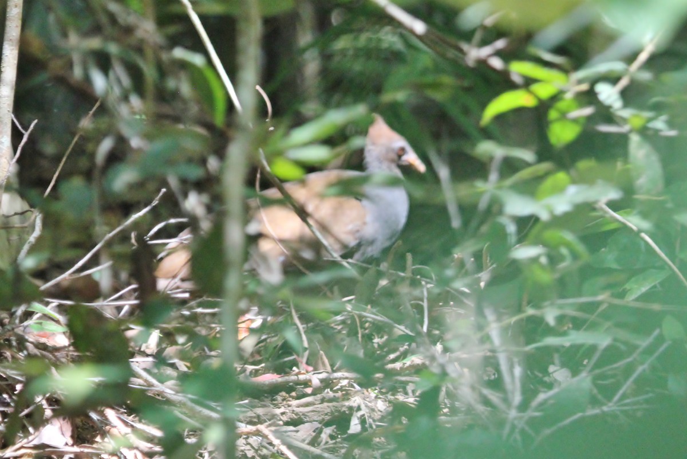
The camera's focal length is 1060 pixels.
the blurred leaf at (556, 200)–the spot at (27, 48) distance ... 1.19 m
the spot at (27, 48) depth value ... 1.89 m
dist the thin twig at (105, 240) to the sunlit leaf at (322, 126) ... 0.46 m
